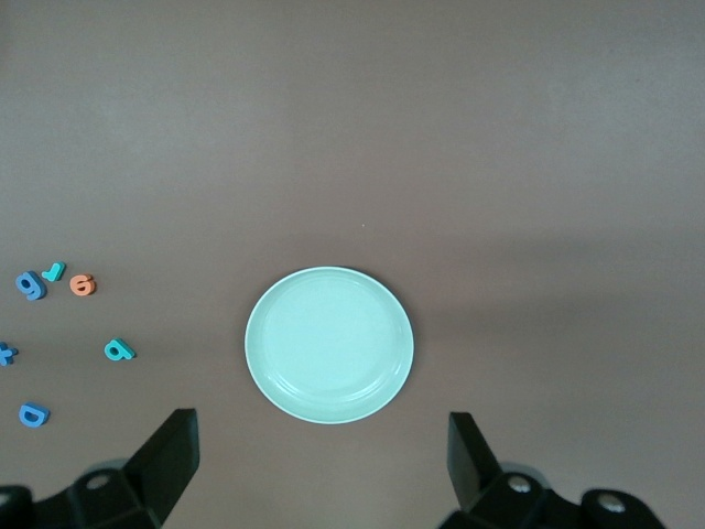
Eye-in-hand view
**Question:** Answer this for the image: the surface at (662, 439) closer to the camera than the surface at (629, 60)? Yes or no?
**Answer:** no

**Question:** Report the depth value at the surface at (661, 41). No need to be exact. Reply in plain English.
**Answer:** The depth is 444 mm.

**Question:** The surface at (106, 138) closer than 200 mm to the lens? Yes or no?
**Answer:** no

**Question:** Give the depth of the surface at (415, 378) relative to the camera. No need to be exact. Reply in plain English.
**Answer:** 533 mm.

**Question:** Please determine how far apart the surface at (106, 138) and the surface at (662, 439) are. No need to be exact. Reply in plain English.
**Answer:** ~773 mm

